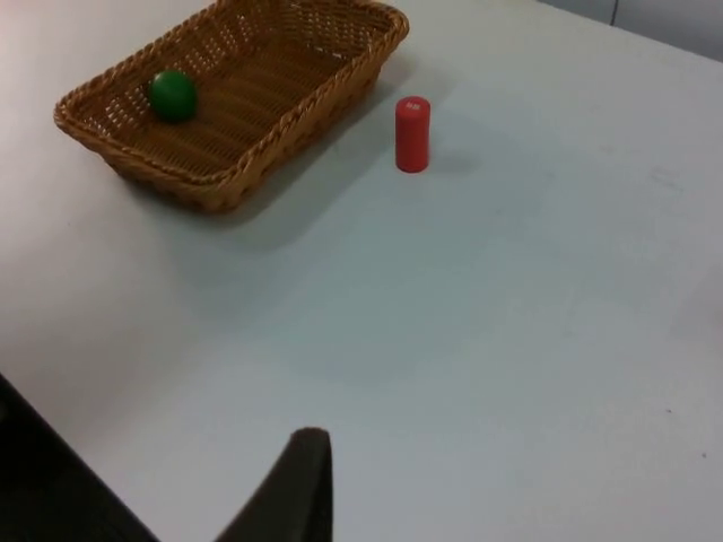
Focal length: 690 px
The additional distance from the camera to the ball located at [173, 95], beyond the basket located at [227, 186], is 10.2 centimetres.
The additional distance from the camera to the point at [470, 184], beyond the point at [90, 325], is 8.6 centimetres.
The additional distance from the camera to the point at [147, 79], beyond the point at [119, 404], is 18.2 centimetres.
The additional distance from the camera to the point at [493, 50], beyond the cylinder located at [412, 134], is 15.7 centimetres.
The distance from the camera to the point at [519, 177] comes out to 60.3 centimetres.
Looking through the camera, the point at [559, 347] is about 48.2 centimetres away.
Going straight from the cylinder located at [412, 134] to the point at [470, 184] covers 6.7 centimetres.
